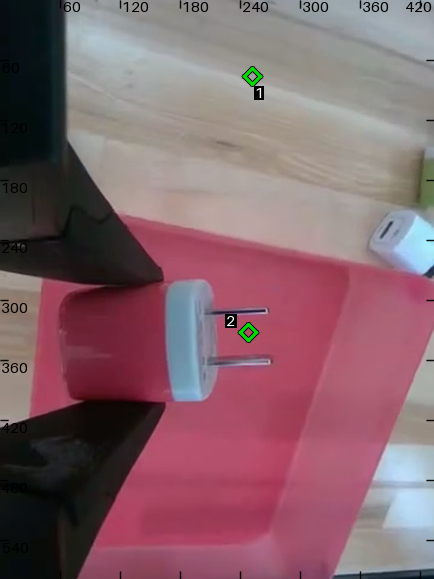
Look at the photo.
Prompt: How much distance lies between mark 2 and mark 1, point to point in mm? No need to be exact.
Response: 147

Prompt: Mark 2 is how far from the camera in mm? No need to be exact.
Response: 253

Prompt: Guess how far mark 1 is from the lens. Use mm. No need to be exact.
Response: 211

